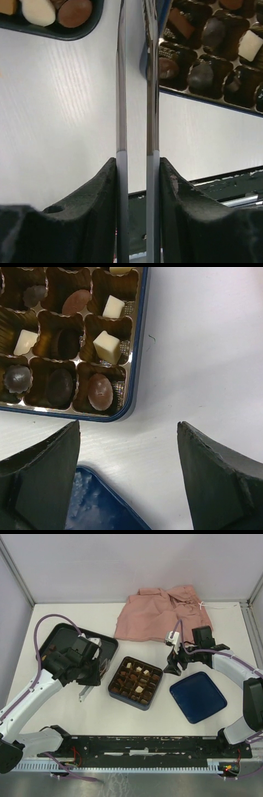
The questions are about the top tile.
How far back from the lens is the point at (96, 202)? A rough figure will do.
approximately 0.08 metres

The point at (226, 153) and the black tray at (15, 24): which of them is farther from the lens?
the point at (226, 153)

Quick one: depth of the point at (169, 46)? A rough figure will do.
approximately 0.25 metres

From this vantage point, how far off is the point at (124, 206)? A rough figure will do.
approximately 0.12 metres

